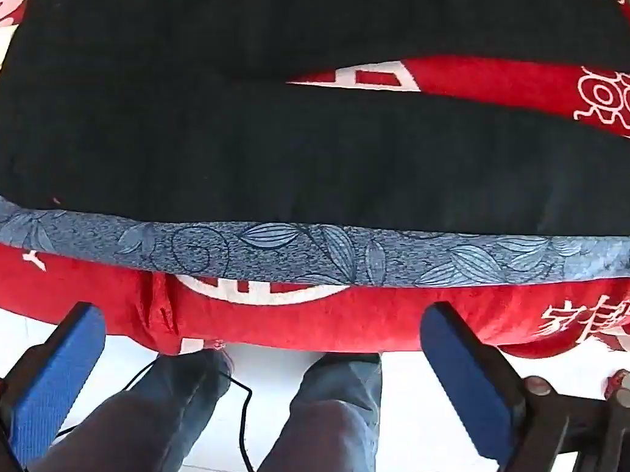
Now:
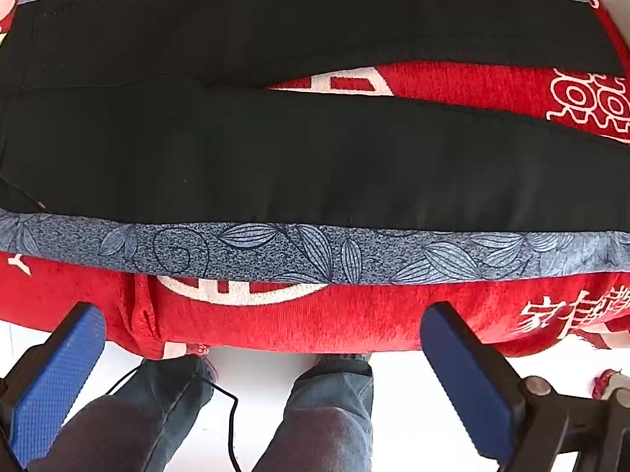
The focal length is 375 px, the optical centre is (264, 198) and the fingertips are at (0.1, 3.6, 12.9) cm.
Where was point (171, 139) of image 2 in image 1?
[190, 135]
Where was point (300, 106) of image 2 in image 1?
[324, 101]
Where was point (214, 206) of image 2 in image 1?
[235, 205]
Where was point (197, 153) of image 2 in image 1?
[218, 149]
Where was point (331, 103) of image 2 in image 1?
[356, 98]
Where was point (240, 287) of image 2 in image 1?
[261, 287]
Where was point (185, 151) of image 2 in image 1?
[205, 148]
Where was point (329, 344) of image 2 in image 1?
[349, 344]
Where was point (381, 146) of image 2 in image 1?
[407, 145]
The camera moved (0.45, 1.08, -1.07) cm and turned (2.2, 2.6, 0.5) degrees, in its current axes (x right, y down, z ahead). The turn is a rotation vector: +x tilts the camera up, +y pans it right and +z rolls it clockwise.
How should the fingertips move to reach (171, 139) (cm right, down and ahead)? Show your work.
In image 1: (190, 135)
Lens distortion: small
Corrected for the turn = (190, 135) rotated by (-2.2, -2.6, -0.5) degrees = (172, 150)
Shift in y = 150 - 139 = 11 px
Pixels from centre = 150 - 198 = -48 px
Depth = (focal length * move down - pixels from centre * move ahead) / shift = (375 * 1.08 - (-48) * (-1.07)) / 11 = (405 - 51.36) / 11 = 353.64 / 11 = 32.1 cm
Right of the camera ≈ -8.2 cm
Down from the camera ≈ -5.2 cm
From the fingertips = (right, down, depth) - fingertips = (-8.2, -5.2, 32.1) - (0.1, 3.6, 12.9) = (-8.3, -8.8, 19.2) cm
Would the fingertips close on that exact spot? no
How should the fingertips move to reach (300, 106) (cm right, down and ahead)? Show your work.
In image 1: (324, 101)
Lens distortion: small
Corrected for the turn = (324, 101) rotated by (-2.2, -2.6, -0.5) degrees = (305, 116)
Shift in y = 116 - 106 = 10 px
Pixels from centre = 116 - 198 = -82 px
Depth = (focal length * move down - pixels from centre * move ahead) / shift = (375 * 1.08 - (-82) * (-1.07)) / 10 = (405 - 87.74) / 10 = 317.26 / 10 = 31.7 cm
Right of the camera ≈ 3.2 cm
Down from the camera ≈ -8.0 cm
From the fingertips = (right, down, depth) - fingertips = (3.2, -8.0, 31.7) - (0.1, 3.6, 12.9) = (3.1, -11.6, 18.8) cm
Would the fingertips close on that exact spot? no
